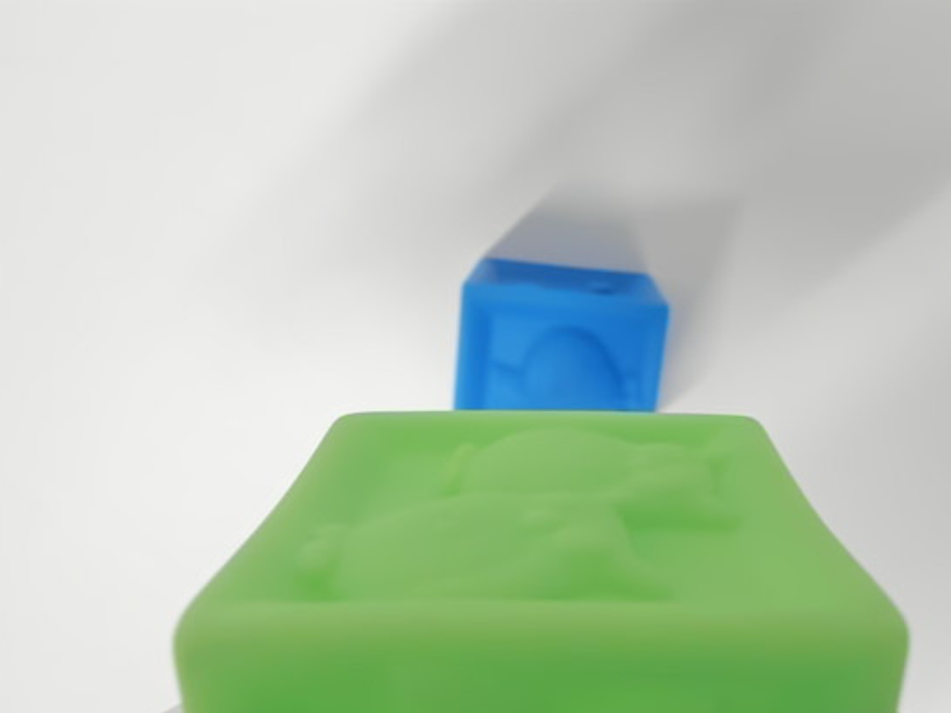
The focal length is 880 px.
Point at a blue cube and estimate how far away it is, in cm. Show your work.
Position in the image: (556, 337)
Opposite edges: (460, 332), (664, 345)
Size in pixels = √((664 - 460)² + (345 - 332)²) = 204 px
True size ≈ 5.3 cm
Depth = focal length × true size / size in pixels = 880 × 5.3 / 204 = 22.9 cm
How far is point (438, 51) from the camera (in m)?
0.253
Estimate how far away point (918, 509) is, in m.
0.296
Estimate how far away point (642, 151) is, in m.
0.261
